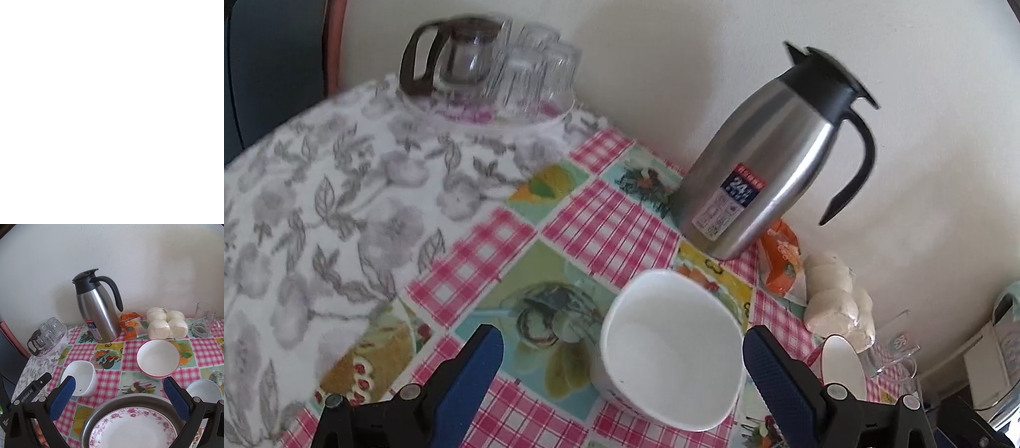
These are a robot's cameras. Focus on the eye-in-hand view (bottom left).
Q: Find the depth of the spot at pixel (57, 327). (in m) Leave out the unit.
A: 0.53
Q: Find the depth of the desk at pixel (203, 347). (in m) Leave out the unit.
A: 0.26
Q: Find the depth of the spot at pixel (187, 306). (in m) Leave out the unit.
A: 0.40
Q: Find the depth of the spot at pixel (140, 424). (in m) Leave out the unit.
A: 0.16
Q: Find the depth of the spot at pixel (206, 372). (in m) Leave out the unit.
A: 0.20
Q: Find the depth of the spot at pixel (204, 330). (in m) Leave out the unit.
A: 0.29
